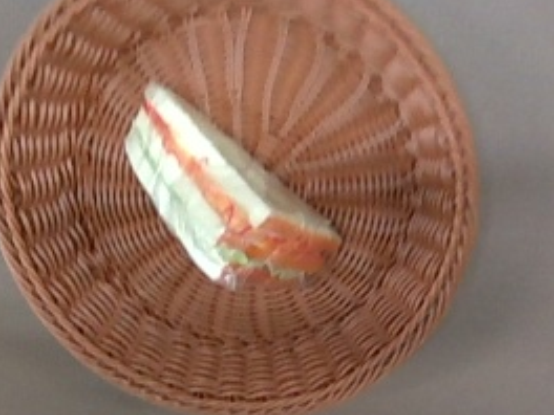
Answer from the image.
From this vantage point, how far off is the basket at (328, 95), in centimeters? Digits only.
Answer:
52.1
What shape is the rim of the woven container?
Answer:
Round
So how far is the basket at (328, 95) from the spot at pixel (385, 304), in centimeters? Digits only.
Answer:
13.9
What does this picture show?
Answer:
It shows a sandwich lying in a woven basket on a grey surface.
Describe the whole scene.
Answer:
A round, brownish-orange woven basket sits on a plain grey surface, seen from above. Inside it lies a single wedge-shaped sandwich with white bread and an orange, red and green filling, which appears to be in clear wrapping.
